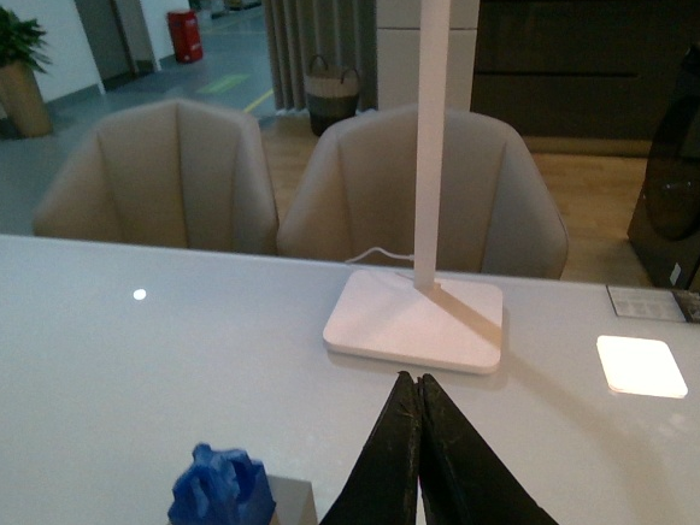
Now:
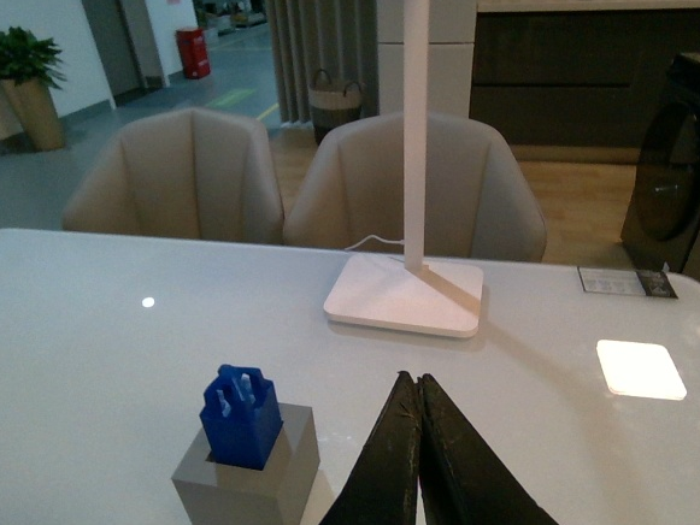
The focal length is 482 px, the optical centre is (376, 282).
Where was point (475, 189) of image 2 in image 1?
[489, 194]
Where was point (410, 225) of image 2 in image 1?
[421, 239]
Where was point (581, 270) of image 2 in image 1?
[610, 289]
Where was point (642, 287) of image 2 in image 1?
[681, 310]
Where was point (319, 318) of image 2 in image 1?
[318, 346]
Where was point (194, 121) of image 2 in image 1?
[179, 114]
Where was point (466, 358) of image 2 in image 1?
[487, 397]
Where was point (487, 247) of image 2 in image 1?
[501, 258]
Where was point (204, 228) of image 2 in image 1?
[191, 232]
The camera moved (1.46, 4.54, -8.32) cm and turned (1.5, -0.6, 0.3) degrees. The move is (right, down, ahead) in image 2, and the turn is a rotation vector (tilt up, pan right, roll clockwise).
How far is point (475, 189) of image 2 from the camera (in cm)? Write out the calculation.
Same point in image 1: (489, 194)
Lens distortion: small
Without the rotation = (489, 194) rotated by (-1.5, 0.6, -0.3) degrees = (493, 206)
Disparity in x = 493 - 475 = 18 px
Pixels from centre = 493 - 376 = 117 px
Depth = (focal length × move right - pixels from centre × move ahead) / disparity = (482 × 1.46 - 117 × (-8.32)) / 18 = (703.72 - (-973.44)) / 18 = 1677.16 / 18 = 93.2 cm
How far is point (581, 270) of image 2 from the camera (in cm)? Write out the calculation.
Same point in image 1: (610, 289)
Lens distortion: small
Without the rotation = (610, 289) rotated by (-1.5, 0.6, -0.3) degrees = (617, 300)
Disparity in x = 617 - 581 = 36 px
Pixels from centre = 617 - 376 = 241 px
Depth = (focal length × move right - pixels from centre × move ahead) / disparity = (482 × 1.46 - 241 × (-8.32)) / 36 = (703.72 - (-2005.12)) / 36 = 2708.84 / 36 = 75.2 cm
